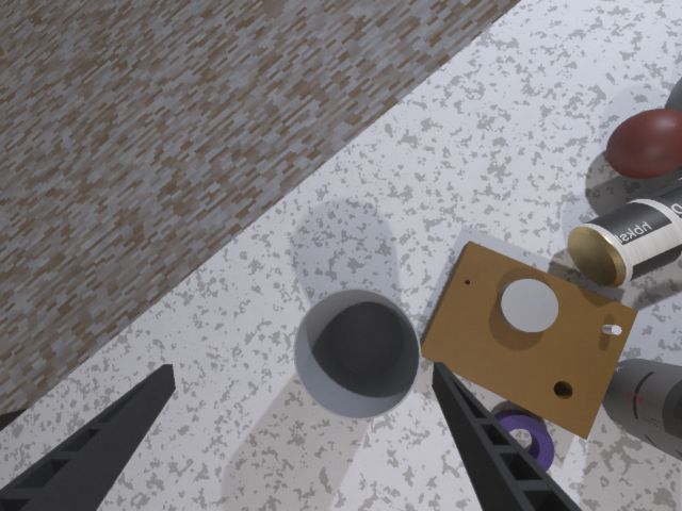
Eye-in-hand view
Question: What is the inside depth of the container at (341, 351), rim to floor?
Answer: around 12.4 cm

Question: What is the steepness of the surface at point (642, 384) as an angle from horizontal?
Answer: around 90 deg

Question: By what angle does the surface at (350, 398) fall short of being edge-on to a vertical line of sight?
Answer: around 3 deg

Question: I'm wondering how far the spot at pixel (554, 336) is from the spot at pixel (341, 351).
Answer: around 21.4 cm

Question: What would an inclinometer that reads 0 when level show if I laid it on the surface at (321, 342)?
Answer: around 87 deg

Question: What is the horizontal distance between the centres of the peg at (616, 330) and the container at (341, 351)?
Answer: around 22.8 cm

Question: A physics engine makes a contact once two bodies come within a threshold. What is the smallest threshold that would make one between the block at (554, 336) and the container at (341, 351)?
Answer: around 1.1 cm

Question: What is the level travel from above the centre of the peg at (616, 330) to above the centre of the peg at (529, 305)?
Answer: around 7.5 cm

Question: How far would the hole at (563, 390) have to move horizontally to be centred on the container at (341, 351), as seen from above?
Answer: around 18.9 cm

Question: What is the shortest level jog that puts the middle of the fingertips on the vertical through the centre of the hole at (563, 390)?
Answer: around 19.3 cm

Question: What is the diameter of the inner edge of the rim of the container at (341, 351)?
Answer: around 9.4 cm

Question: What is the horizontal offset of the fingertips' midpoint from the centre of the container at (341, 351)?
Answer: around 1.0 cm

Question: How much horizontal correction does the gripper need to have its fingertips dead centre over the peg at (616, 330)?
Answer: around 22.9 cm

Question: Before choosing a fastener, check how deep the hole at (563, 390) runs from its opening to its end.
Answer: around 2.6 cm

